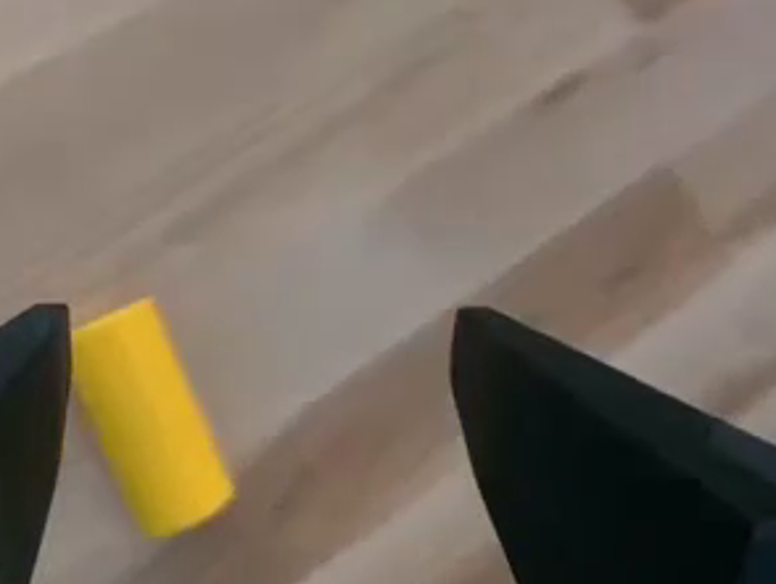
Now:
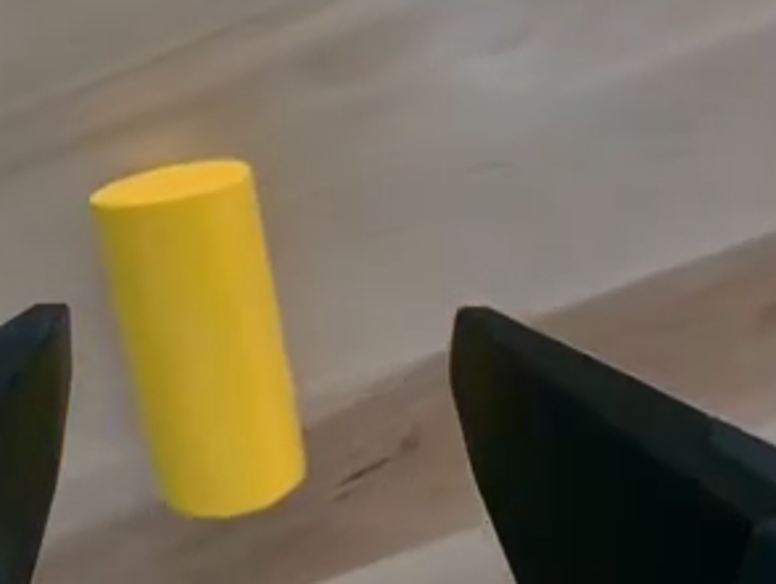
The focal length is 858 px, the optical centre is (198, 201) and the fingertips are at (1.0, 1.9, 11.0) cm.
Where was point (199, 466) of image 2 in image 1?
[156, 505]
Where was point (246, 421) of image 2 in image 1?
[182, 459]
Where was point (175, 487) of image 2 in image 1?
[142, 525]
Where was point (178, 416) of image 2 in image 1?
[136, 468]
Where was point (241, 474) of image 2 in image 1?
[186, 497]
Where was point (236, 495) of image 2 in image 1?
[183, 513]
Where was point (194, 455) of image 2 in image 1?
[151, 492]
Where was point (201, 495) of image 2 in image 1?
[159, 521]
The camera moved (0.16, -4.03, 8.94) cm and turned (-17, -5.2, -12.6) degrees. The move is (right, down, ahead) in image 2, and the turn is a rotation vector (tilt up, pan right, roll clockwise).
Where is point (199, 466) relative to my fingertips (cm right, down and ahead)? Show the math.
In image 1: (156, 505)
Lens distortion: small
With the camera's turn undone = (156, 505) rotated by (17, 5.2, 12.6) degrees = (200, 233)
Shift in y = 233 - 466 = -233 px
Pixels from centre = 233 - 201 = 32 px
Depth = (focal length · move down - pixels from centre · move ahead) / shift = (858 · (-4.03) - 32 · 8.94) / (-233) = (-3457.74 - 286.08) / (-233) = -3743.82 / (-233) = 16.1 cm
Right of the camera = (x - centre x) · depth / focal length = (199 - 198) · 16.1 / 858 = 0.0 cm
Down from the camera = (y - centre y) · depth / focal length = (466 - 201) · 16.1 / 858 = 5.0 cm
Offset = (right, down, depth) - fingertips = (0.0, 5.0, 16.1) - (1.0, 1.9, 11.0) = (-1.0, 3.1, 5.1) cm
Is that point where the fingertips would close? no
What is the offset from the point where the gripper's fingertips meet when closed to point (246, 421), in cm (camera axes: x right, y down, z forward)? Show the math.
In image 1: (182, 459)
Lens distortion: small
With the camera's turn undone = (182, 459) rotated by (17, 5.2, 12.6) degrees = (233, 198)
Shift in y = 198 - 421 = -223 px
Pixels from centre = 198 - 201 = -3 px
Depth = (focal length · move down - pixels from centre · move ahead) / shift = (858 · (-4.03) - (-3) · 8.94) / (-223) = (-3457.74 - (-26.82)) / (-223) = -3430.92 / (-223) = 15.4 cm
Right of the camera = (x - centre x) · depth / focal length = (246 - 198) · 15.4 / 858 = 0.9 cm
Down from the camera = (y - centre y) · depth / focal length = (421 - 201) · 15.4 / 858 = 3.9 cm
Offset = (right, down, depth) - fingertips = (0.9, 3.9, 15.4) - (1.0, 1.9, 11.0) = (-0.1, 2.0, 4.4) cm
Is that point where the fingertips would close? no
